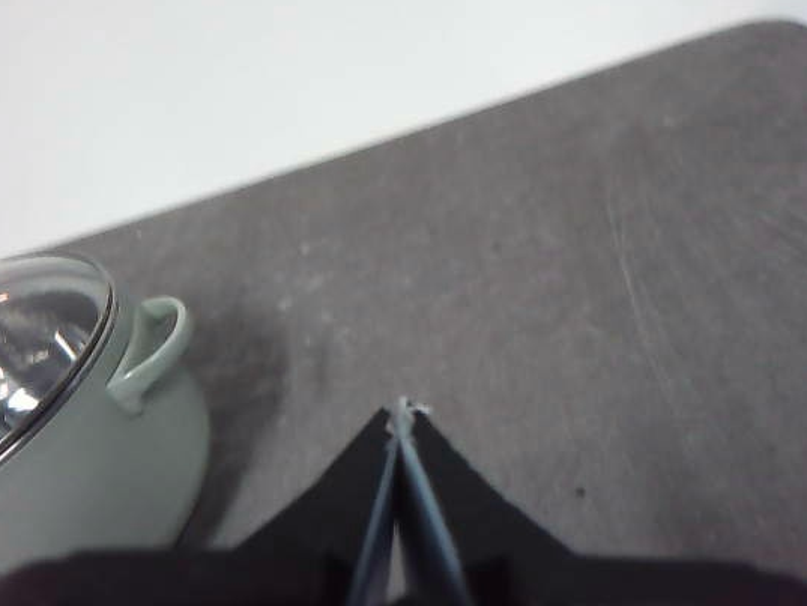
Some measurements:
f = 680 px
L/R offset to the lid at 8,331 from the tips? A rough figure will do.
10 inches left.
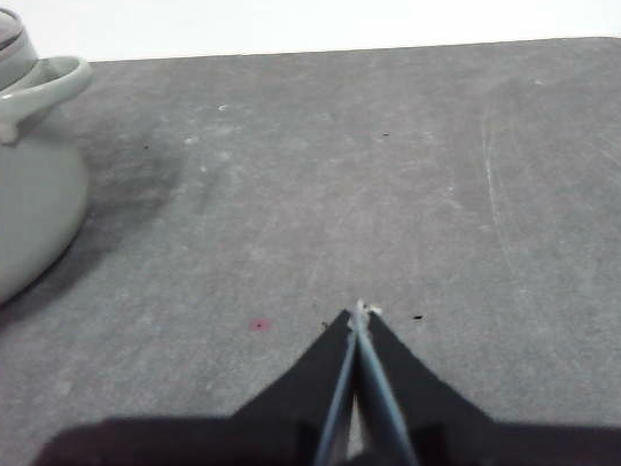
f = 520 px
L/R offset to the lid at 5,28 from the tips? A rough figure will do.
8 inches left.
